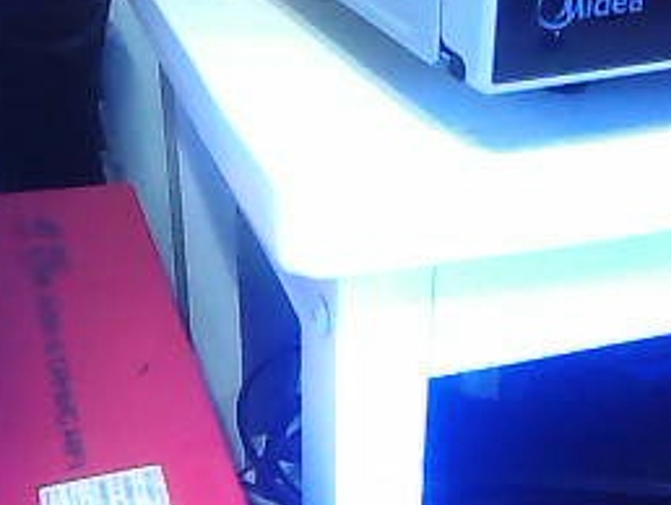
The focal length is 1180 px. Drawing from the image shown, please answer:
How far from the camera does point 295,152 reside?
1.399 ft

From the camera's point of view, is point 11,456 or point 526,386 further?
point 526,386

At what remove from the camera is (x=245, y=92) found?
0.48m

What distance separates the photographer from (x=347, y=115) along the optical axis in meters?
0.45

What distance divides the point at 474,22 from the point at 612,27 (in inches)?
1.87

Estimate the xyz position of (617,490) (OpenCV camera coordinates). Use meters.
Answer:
(0.186, 0.157, 0.763)

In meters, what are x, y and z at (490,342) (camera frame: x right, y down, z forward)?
(0.061, 0.035, 0.459)

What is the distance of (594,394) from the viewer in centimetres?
83.8

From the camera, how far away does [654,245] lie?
18.02 inches

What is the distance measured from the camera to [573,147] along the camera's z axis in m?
0.42

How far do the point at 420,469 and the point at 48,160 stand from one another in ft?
1.75

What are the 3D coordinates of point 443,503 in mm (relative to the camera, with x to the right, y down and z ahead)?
(76, 178, 826)

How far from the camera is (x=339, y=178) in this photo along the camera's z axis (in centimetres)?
40.5

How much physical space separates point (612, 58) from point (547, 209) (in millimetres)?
56

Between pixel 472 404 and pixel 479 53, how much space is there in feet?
1.70

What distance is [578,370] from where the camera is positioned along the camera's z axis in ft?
2.82

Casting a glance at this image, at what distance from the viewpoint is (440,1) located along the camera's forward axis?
1.274 feet

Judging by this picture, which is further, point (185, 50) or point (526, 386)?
point (526, 386)

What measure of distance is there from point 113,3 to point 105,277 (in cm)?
36.8

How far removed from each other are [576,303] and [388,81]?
11.7 cm
